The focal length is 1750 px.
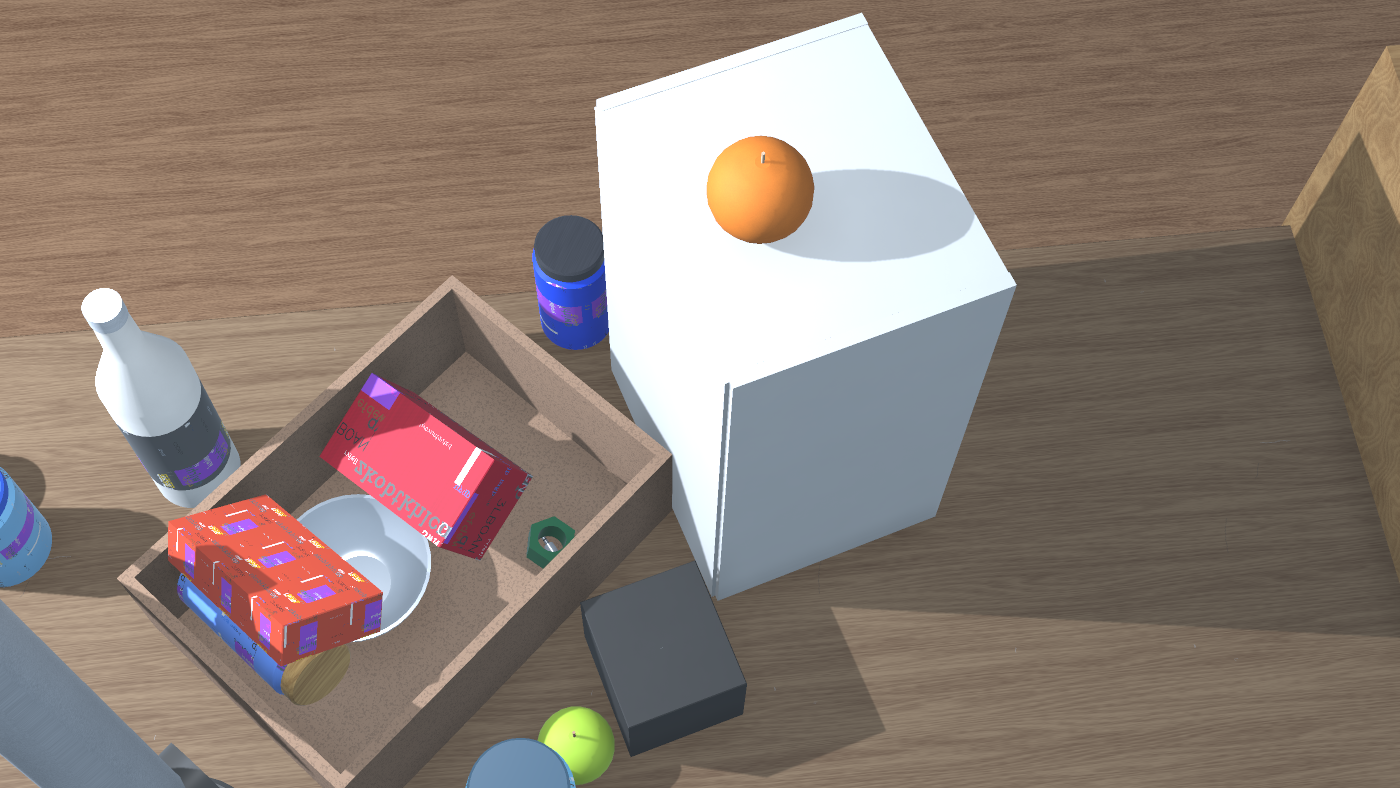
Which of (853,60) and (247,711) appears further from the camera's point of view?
(247,711)

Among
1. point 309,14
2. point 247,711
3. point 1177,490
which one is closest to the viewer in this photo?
point 247,711

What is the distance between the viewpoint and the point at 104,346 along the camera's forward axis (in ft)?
4.420

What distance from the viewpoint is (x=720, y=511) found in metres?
1.368

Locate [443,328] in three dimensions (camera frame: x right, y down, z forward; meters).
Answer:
(-0.230, -0.059, 1.571)

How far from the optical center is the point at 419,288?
2629mm

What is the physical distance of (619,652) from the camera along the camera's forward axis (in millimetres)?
1422

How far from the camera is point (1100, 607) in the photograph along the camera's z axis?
60.61 inches

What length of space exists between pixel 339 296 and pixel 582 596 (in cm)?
122.5

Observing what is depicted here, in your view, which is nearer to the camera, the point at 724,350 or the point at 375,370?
the point at 724,350

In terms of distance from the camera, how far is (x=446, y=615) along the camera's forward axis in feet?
4.999

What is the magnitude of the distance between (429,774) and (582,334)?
0.419 meters

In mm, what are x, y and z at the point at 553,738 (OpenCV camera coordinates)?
(-119, 280, 1424)

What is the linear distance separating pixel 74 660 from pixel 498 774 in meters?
0.432

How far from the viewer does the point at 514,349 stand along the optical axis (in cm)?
153.3

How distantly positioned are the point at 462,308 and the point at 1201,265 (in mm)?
713

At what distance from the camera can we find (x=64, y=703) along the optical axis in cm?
113.3

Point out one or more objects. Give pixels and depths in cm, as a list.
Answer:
- bottle [159,404]: 140.0 cm
